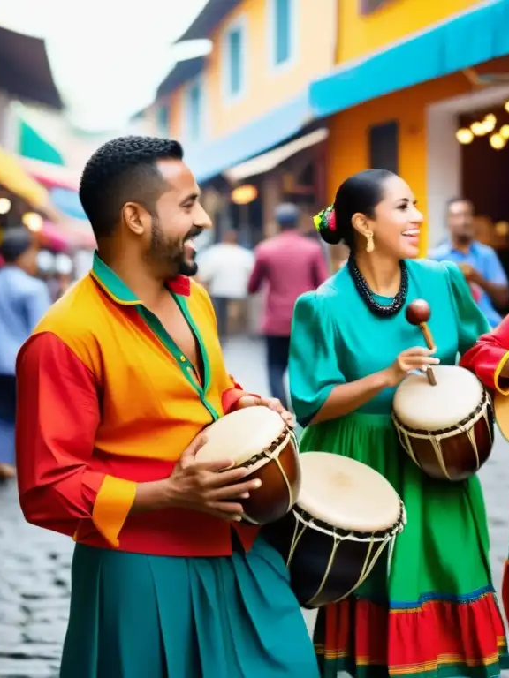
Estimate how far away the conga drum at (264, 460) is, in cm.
253.5
